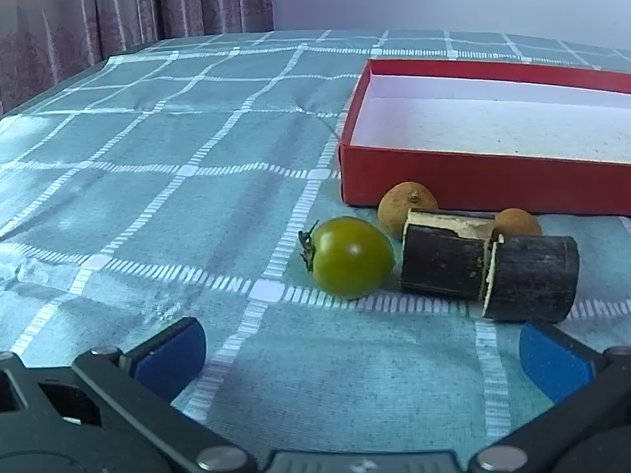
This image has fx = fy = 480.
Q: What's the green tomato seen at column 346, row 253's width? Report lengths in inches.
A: About 1.3 inches across.
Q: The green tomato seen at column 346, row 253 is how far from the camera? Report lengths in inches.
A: Approximately 7.1 inches.
